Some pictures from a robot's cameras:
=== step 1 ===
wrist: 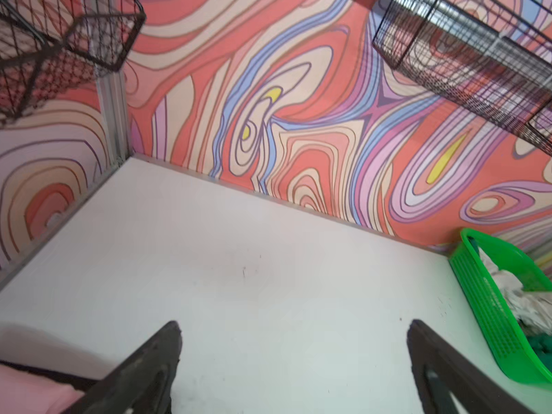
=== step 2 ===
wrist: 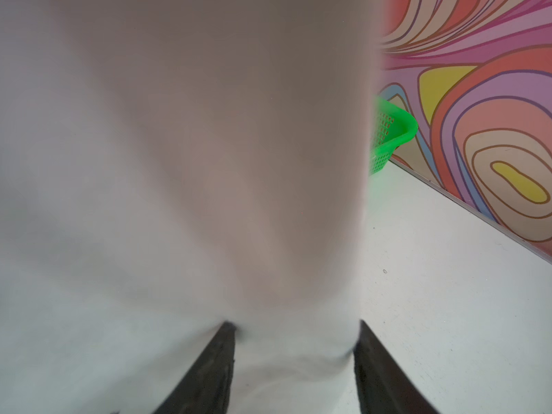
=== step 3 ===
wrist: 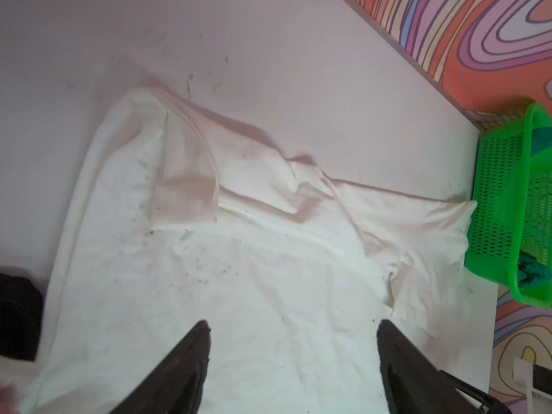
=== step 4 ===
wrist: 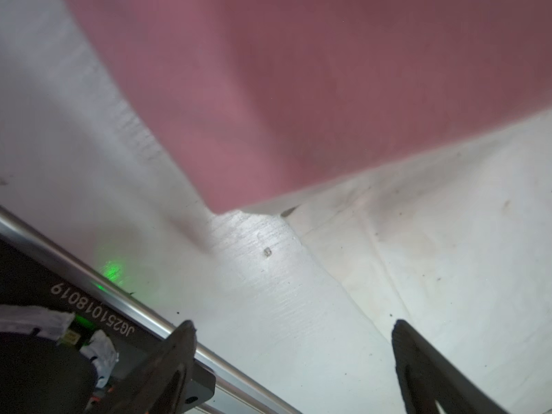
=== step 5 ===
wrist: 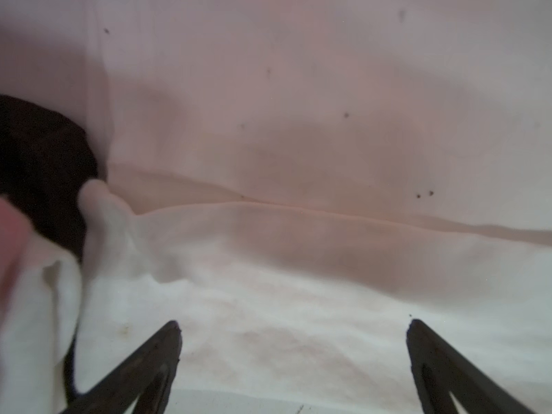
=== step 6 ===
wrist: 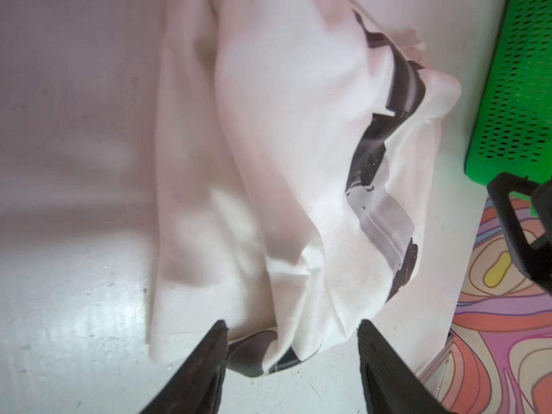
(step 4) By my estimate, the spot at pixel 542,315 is 18 centimeters from the camera.
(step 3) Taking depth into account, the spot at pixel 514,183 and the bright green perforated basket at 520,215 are 6 centimeters apart.
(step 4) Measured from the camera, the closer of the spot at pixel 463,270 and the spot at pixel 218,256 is the spot at pixel 218,256.
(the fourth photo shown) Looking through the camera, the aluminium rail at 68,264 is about 12 centimeters away.
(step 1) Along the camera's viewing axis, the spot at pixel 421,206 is 63 centimeters out.
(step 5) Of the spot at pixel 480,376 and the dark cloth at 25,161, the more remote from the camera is the dark cloth at 25,161.
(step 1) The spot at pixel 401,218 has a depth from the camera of 66 centimeters.
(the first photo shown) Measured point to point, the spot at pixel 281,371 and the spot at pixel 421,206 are 54 centimeters apart.
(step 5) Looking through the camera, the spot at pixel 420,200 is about 10 centimeters away.
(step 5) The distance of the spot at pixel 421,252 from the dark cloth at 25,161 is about 18 centimeters.
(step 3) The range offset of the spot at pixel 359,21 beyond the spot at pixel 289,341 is 5 centimeters.
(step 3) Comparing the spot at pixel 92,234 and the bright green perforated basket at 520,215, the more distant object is the bright green perforated basket at 520,215.
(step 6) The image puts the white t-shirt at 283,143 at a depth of 10 centimeters.
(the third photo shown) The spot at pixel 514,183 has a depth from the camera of 41 centimeters.
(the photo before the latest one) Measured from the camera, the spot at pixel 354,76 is 9 centimeters away.
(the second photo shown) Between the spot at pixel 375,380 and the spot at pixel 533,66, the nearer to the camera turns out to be the spot at pixel 375,380.
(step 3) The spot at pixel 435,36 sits 37 centimeters from the camera.
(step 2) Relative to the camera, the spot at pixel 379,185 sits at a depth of 44 centimeters.
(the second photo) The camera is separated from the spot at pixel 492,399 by 23 centimeters.
